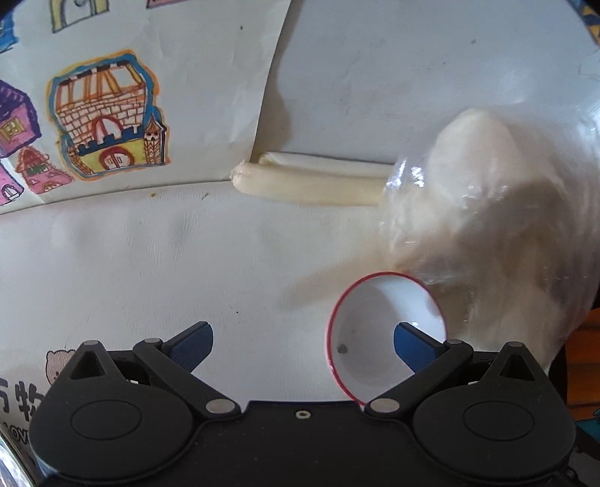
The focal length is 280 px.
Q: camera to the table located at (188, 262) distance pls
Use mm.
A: 179 millimetres
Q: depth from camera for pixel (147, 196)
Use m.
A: 0.182 metres
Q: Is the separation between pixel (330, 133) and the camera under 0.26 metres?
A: yes
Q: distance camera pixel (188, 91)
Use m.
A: 0.124 metres
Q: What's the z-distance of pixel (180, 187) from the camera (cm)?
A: 18.9 centimetres
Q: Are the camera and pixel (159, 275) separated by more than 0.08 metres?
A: yes
